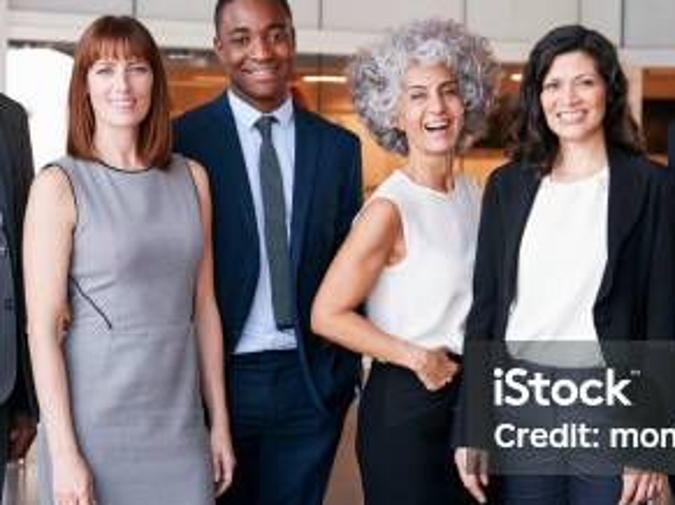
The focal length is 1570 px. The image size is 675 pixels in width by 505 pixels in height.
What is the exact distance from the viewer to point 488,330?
372 centimetres

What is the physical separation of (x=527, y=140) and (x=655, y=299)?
1.59ft

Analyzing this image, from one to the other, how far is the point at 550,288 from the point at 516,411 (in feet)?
0.97

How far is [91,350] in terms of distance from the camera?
3.60 m

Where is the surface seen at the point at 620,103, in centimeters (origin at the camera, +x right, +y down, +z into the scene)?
(67, -35, 371)

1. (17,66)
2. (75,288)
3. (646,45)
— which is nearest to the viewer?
(75,288)

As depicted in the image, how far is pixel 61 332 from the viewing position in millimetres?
3581

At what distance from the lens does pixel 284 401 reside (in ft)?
13.4

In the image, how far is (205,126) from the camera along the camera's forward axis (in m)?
4.16

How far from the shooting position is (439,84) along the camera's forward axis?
388 centimetres

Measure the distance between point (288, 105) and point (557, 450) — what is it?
1.23 metres

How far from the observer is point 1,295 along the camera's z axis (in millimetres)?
3811

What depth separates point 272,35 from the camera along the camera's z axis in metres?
4.20

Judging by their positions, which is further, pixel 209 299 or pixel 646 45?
pixel 646 45

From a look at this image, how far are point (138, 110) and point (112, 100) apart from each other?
0.21 ft

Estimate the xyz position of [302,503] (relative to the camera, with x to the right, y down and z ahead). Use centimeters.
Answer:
(-9, 67, 416)

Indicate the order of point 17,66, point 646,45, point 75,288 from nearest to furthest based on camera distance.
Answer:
point 75,288, point 17,66, point 646,45

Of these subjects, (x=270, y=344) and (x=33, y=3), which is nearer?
(x=270, y=344)

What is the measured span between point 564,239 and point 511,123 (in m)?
0.35

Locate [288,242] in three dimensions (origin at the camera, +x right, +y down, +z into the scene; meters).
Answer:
(-0.13, -0.03, 4.11)

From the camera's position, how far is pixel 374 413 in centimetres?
392

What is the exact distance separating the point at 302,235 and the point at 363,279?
13.3 inches

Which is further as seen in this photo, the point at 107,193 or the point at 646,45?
the point at 646,45
